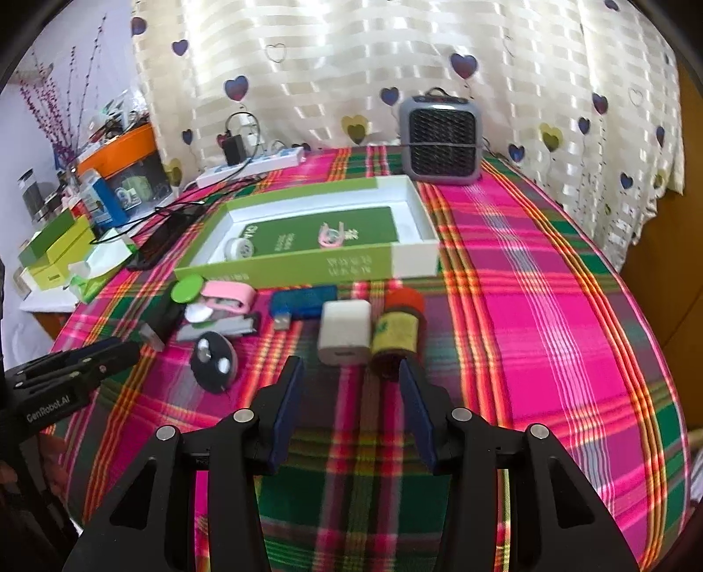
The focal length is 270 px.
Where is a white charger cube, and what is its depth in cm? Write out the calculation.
Location: (345, 326)
Edge pixels: (344, 300), (344, 365)
Span in the image = 365 − 300 = 65 px
Physical span ≈ 4.4 cm
Depth = focal length × physical span ÷ span in the image = 270 × 4.4 ÷ 65 = 18.3 cm
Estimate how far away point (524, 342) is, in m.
0.160
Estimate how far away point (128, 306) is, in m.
0.247
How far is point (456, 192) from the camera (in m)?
0.333
